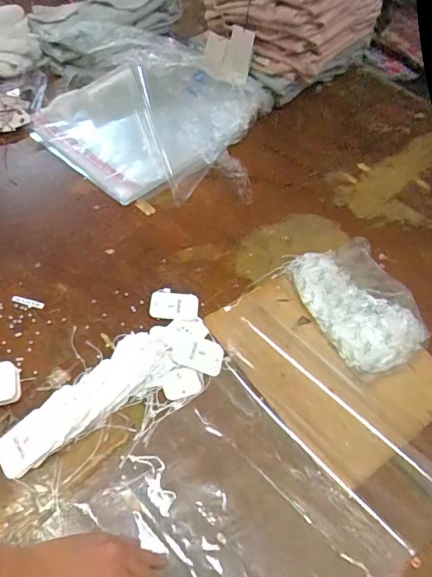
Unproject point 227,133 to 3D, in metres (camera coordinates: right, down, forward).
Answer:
(0.022, -0.293, 0.871)

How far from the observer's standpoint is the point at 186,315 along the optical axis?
0.679 metres

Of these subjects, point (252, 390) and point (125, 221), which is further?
point (125, 221)

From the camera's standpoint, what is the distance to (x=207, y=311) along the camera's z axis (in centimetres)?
68.6

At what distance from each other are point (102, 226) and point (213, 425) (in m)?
0.378

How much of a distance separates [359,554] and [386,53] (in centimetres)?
214.9

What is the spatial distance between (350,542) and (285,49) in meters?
0.806

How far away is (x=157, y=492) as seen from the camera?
1.765 ft

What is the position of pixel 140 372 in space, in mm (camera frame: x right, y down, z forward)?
(-98, 107, 596)

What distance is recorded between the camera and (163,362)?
620 mm

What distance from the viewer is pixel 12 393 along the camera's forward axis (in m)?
0.567

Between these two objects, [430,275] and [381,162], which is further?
[381,162]

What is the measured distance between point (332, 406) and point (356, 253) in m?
0.207

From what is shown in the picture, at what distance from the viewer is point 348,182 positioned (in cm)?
88.4

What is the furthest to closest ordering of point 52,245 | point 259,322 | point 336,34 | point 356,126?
1. point 356,126
2. point 336,34
3. point 52,245
4. point 259,322

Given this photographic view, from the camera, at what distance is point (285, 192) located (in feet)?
2.771

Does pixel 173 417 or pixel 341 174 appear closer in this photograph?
pixel 173 417

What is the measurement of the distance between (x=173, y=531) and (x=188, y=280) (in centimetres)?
34.2

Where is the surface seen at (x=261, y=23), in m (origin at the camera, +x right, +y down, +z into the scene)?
(0.084, -0.496, 0.856)

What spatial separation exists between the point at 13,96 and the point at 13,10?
0.870 feet

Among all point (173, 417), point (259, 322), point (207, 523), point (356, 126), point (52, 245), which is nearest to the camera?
point (207, 523)

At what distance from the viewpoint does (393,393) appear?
0.642m

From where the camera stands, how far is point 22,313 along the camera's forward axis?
0.647m
